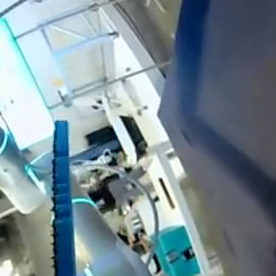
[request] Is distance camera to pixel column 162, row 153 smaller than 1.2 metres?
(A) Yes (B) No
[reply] (B)
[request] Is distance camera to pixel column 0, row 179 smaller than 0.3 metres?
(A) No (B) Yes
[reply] (A)
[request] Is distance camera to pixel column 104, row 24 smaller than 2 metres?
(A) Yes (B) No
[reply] (B)
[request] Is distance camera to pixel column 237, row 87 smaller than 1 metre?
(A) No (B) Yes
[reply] (B)
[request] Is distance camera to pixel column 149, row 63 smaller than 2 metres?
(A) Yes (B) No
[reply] (B)
